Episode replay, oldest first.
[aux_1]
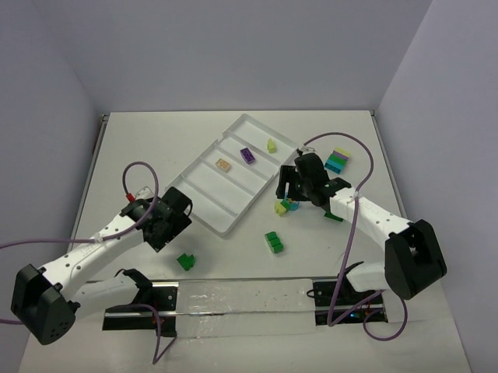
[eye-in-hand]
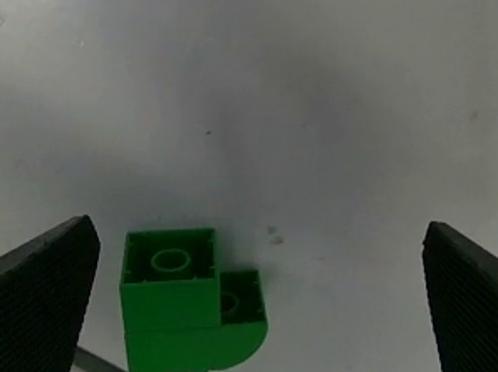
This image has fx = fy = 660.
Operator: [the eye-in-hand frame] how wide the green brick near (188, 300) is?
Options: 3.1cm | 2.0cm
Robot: 3.1cm
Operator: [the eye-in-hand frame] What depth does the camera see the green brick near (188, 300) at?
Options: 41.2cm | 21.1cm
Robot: 21.1cm
